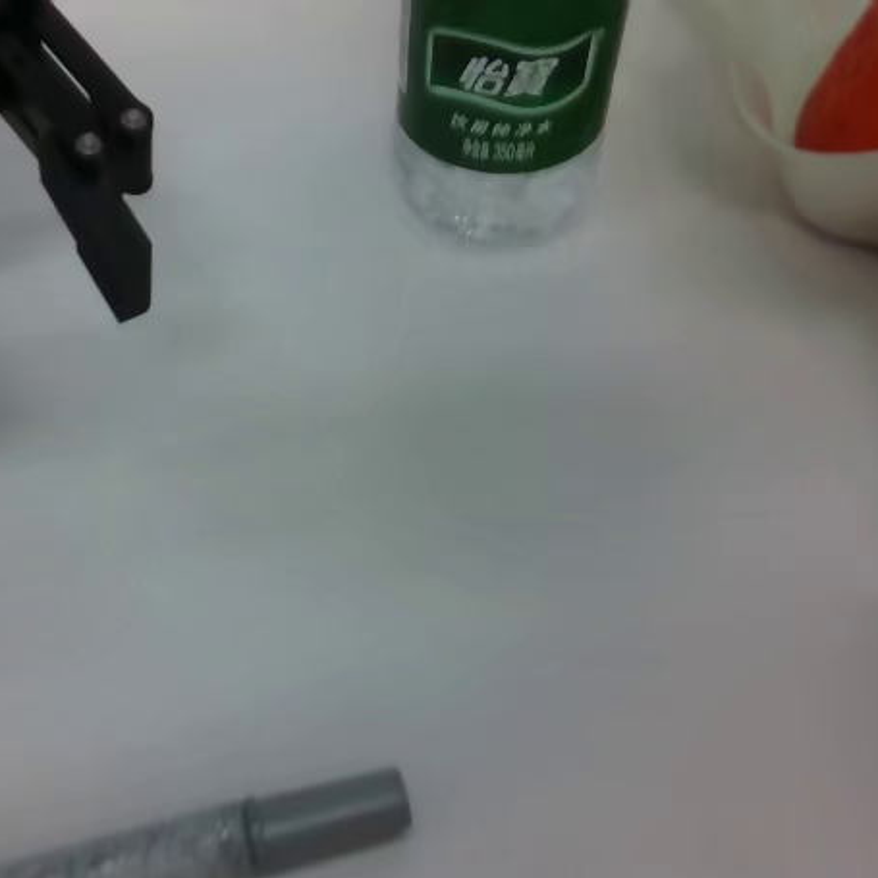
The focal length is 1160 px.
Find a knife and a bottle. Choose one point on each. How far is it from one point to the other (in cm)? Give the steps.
Knife: pixel (130, 861), depth ≈ 22.5 cm
Bottle: pixel (514, 114), depth ≈ 30.3 cm
Difference in the image plane ≈ 18.8 cm
Depth difference = 30.3 − 22.5 = 7.8 cm
Straight-line distance = √(difference in the image plane² + depth difference²) = √(18.8² + 7.8²) = 20.4 cm
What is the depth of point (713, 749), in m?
0.250
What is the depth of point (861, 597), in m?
0.271
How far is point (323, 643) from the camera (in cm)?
26.6
